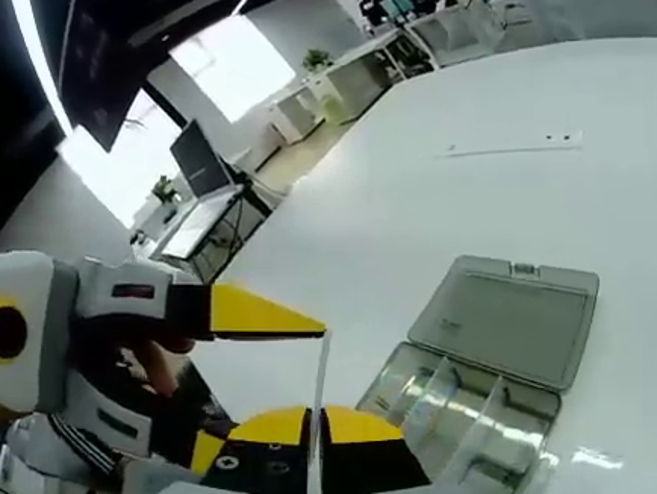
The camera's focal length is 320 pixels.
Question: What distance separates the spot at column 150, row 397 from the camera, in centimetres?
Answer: Around 11.6 centimetres.

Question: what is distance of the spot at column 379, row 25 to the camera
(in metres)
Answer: Around 3.544 metres.

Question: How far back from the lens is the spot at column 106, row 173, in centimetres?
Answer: Around 346.6 centimetres.

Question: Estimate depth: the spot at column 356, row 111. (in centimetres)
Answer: Around 384.7 centimetres.

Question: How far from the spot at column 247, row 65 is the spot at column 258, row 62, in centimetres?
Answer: Around 19.3 centimetres.

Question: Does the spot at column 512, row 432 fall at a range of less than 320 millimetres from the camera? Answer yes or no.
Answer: Yes.

